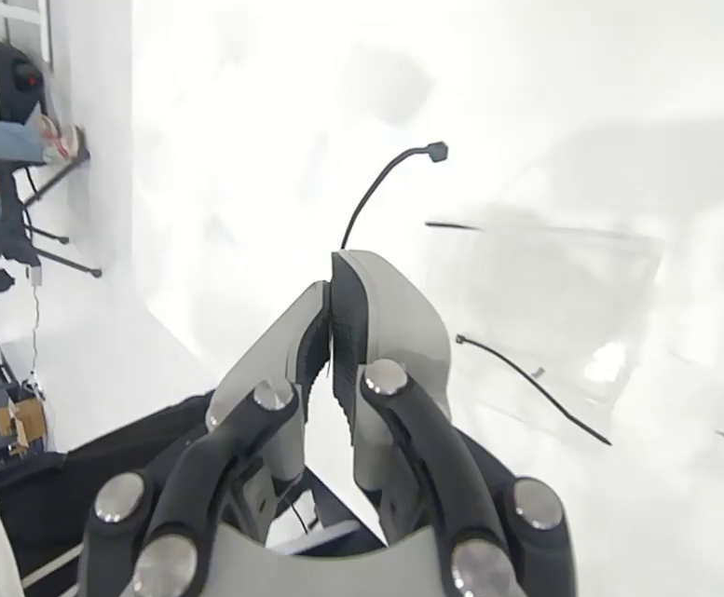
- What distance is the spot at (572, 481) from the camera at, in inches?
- 9.6 in
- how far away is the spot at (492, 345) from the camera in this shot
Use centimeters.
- 25.3 cm
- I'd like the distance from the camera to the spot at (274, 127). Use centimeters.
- 31.6 cm
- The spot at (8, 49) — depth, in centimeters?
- 198.5 cm
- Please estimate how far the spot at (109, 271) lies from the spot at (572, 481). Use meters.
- 2.491 m
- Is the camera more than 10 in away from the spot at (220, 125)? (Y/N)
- Y
